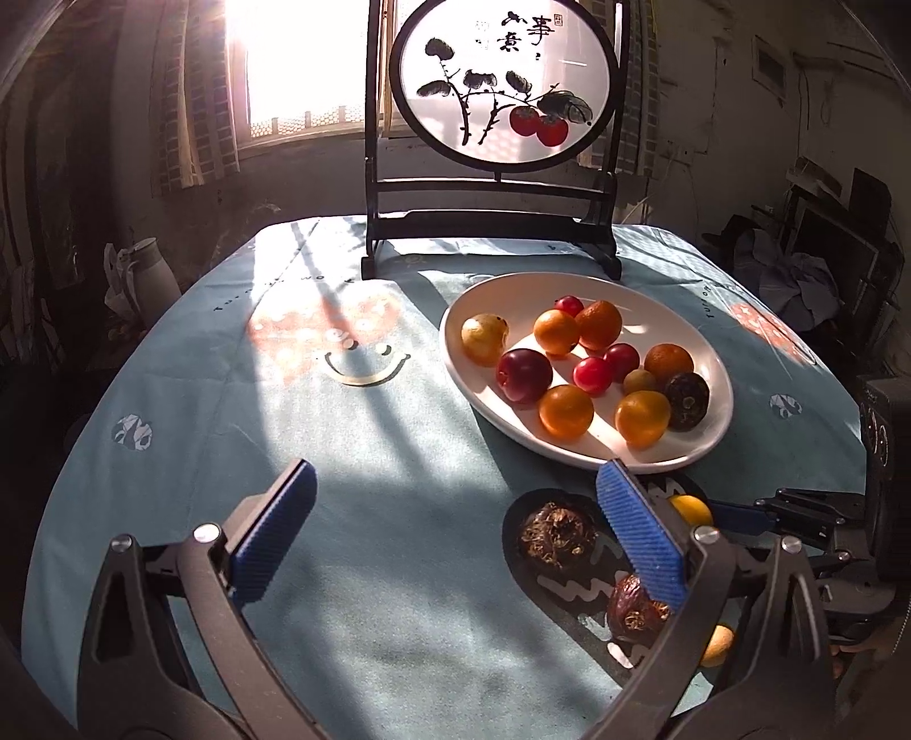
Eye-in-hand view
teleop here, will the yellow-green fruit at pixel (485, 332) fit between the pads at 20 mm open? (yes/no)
No.
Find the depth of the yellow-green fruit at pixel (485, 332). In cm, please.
Its depth is about 26.6 cm.
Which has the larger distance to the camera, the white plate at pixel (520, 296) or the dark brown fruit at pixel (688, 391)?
Looks like the white plate.
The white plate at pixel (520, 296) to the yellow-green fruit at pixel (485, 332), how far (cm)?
Roughly 10.7 cm.
